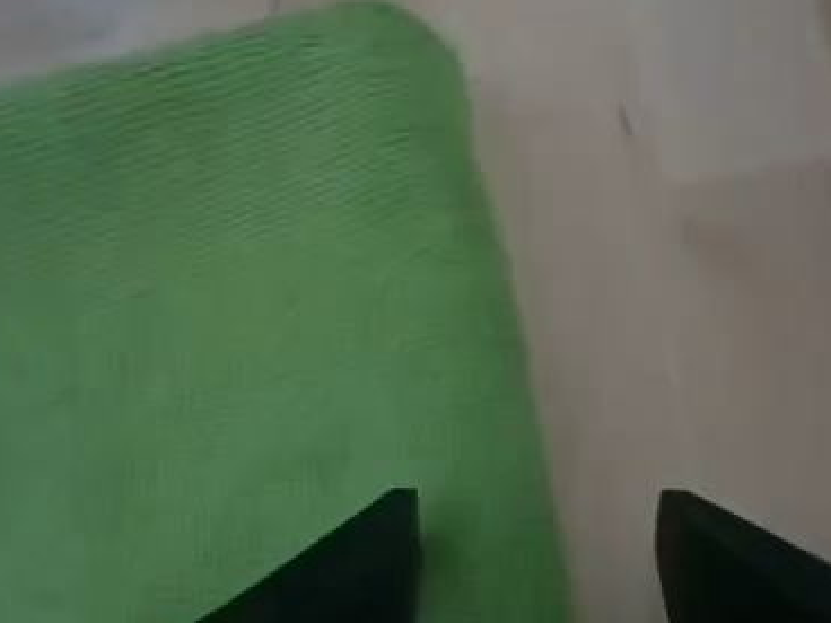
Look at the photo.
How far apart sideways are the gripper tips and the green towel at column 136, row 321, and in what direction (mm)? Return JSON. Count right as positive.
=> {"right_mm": -85}
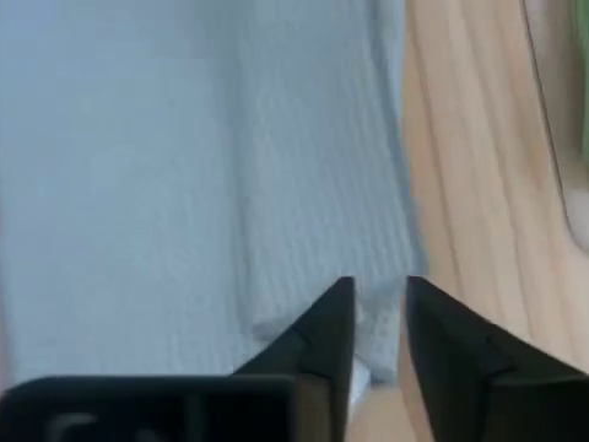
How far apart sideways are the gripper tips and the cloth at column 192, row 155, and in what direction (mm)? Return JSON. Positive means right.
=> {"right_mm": -98}
